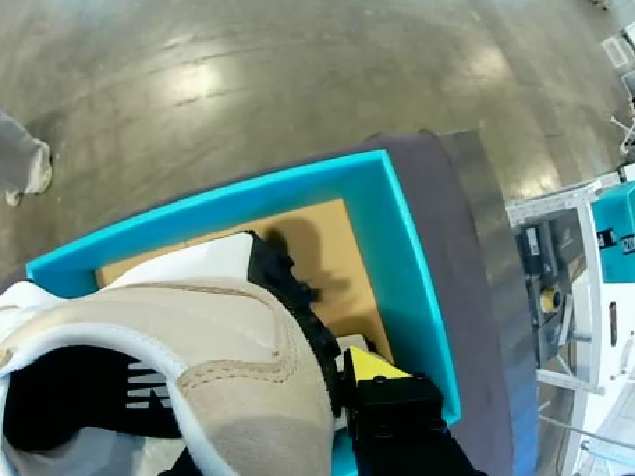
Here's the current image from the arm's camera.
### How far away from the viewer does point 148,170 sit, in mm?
1069 mm

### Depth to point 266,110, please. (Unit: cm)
121.4 cm

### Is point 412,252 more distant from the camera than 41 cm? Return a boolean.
false

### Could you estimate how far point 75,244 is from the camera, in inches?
7.5 in

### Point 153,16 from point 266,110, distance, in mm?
1029 mm

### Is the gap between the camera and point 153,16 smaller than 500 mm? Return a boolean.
false

